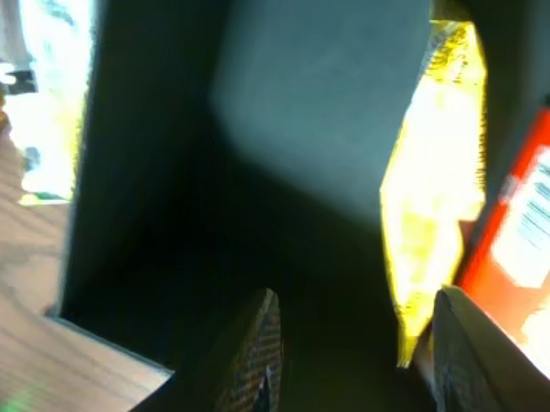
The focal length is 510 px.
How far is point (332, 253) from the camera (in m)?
0.224
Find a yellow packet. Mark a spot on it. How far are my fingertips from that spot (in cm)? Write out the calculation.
Where the fingertips would meet: pixel (349, 326), depth ≈ 9.5 cm
Yellow packet: pixel (433, 192), depth ≈ 15.9 cm
Forward = object depth - fingertip depth = 15.9 - 9.5 = 6.4 cm
Right of the fingertips ≈ 2.6 cm
Down from the fingertips ≈ -1.9 cm
Distance = √(forward² + right² + down²) = √(6.4² + 2.6² + (-1.9)²) = 7.2 cm
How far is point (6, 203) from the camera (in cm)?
26.8
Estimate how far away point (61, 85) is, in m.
0.208
